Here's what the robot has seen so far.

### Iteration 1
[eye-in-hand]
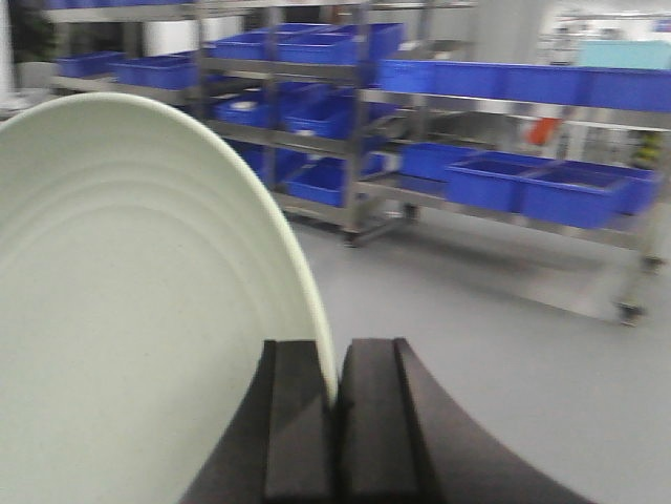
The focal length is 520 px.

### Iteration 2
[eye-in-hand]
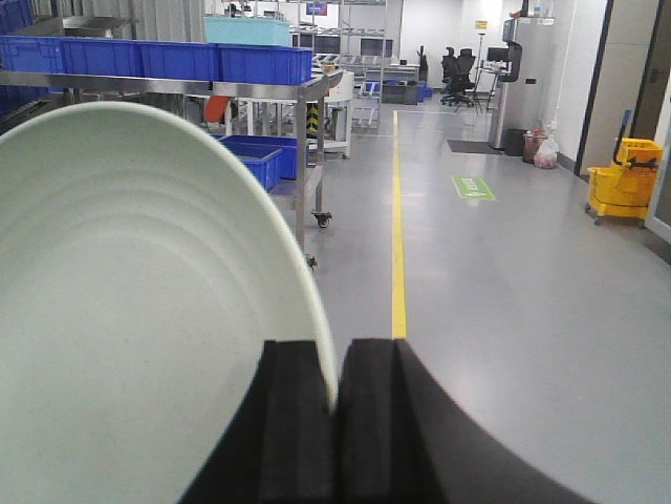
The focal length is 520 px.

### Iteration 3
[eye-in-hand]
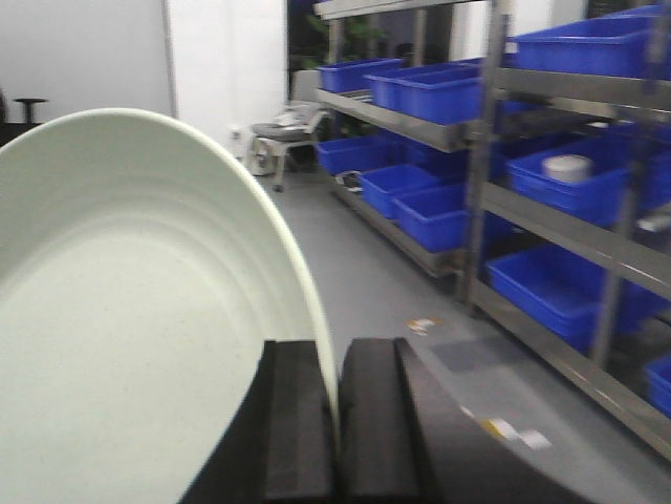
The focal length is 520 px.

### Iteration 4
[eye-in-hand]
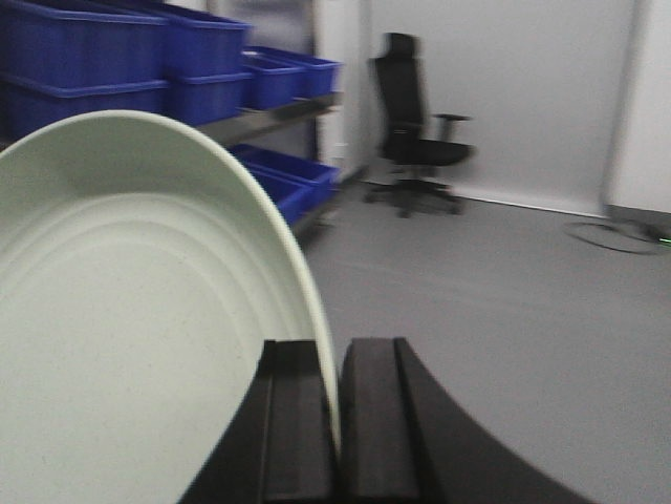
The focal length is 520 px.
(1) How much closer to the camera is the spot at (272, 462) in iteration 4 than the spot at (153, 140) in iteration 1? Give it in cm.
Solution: 7.8 cm
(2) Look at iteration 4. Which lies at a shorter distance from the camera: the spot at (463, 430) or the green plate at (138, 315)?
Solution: the spot at (463, 430)
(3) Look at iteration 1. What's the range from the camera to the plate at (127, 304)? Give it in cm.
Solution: approximately 17.5 cm
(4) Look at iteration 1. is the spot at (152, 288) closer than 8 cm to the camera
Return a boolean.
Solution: false
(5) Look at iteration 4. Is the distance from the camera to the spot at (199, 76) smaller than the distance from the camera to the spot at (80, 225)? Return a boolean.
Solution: false
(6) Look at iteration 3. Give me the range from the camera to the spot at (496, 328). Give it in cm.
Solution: approximately 213.7 cm
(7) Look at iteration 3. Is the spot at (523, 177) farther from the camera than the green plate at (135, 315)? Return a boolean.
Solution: true
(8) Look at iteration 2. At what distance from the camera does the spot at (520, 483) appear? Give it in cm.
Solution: approximately 6.5 cm
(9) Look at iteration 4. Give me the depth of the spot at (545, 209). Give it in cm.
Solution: approximately 376.1 cm
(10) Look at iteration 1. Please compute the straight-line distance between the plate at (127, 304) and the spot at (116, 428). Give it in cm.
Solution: approximately 4.1 cm
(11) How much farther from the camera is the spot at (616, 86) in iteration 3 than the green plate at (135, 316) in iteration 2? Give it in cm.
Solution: 128.0 cm
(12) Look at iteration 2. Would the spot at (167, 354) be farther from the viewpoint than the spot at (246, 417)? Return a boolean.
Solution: true
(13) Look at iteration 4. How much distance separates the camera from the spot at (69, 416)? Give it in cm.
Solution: approximately 18.2 cm
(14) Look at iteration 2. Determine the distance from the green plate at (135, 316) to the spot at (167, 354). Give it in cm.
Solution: approximately 1.6 cm
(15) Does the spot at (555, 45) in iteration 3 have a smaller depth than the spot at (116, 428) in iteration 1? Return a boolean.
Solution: false
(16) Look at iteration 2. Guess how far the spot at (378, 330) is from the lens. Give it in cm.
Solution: approximately 201.1 cm
